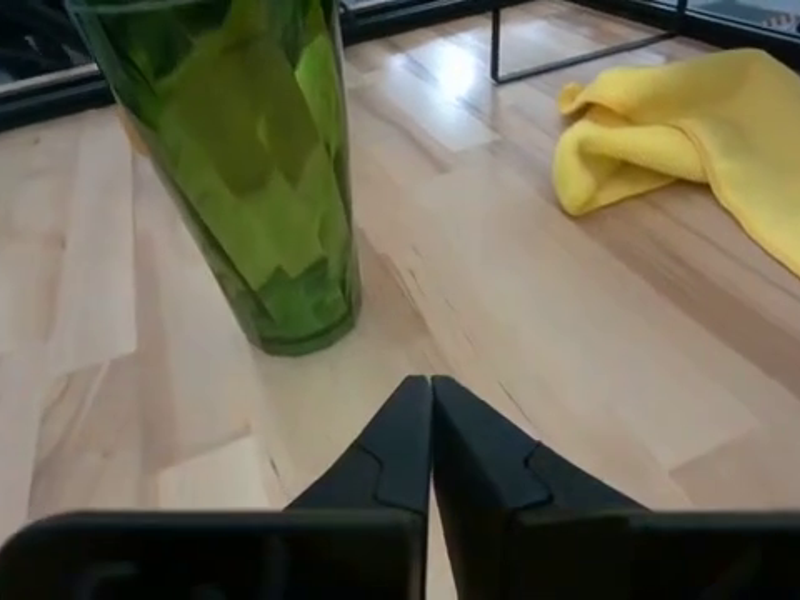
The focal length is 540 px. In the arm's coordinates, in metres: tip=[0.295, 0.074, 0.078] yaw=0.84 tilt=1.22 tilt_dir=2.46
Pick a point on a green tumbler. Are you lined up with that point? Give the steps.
Green tumbler: at (219, 67)
Where the gripper would land if lowered vertically: (455, 593)
Offset right in the picture ≈ -0.056 m
Offset up in the picture ≈ 0.100 m
Picture right, in the arm's axes = (cos(yaw), sin(yaw)) = (cos(0.84), sin(0.84)) = (0.667, 0.745)
Picture up, in the arm's axes = (-sin(yaw), cos(yaw)) = (-0.745, 0.667)
Move = offset right × picture right + offset up × picture up = -0.056 × (0.667, 0.745) + 0.100 × (-0.745, 0.667) = (-0.112, 0.025) m
Target = tip + move = (0.295, 0.074) + (-0.112, 0.025) = (0.183, 0.099) m
Distance to move = √((-0.112)² + 0.025²) = 0.115 m
Lined up (within 0.02 m)? 0.115 ≥ 0.02, so no
